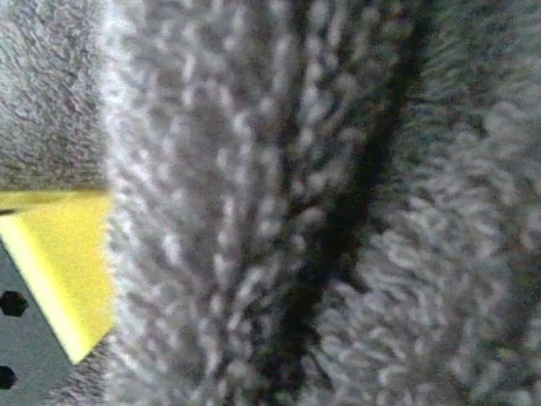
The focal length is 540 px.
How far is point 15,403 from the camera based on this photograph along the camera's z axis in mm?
122

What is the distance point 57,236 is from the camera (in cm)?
11.3

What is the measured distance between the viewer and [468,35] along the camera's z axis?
0.179 ft

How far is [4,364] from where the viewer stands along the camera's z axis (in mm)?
119

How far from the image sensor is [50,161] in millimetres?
128

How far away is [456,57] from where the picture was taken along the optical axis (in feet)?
0.181

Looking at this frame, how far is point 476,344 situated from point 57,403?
0.457 feet

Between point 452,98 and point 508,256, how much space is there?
0.018 m

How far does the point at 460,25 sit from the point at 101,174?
92 mm

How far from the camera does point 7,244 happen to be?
110 mm

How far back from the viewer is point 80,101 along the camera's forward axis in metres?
0.118

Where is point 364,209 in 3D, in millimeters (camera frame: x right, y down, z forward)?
(10, 1, 60)

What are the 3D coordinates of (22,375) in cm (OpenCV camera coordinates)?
(-5.5, 3.8, 12.0)

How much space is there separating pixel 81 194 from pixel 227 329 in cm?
7.7

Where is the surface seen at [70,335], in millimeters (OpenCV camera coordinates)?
(-43, 28, 115)

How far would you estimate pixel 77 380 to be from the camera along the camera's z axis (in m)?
0.150
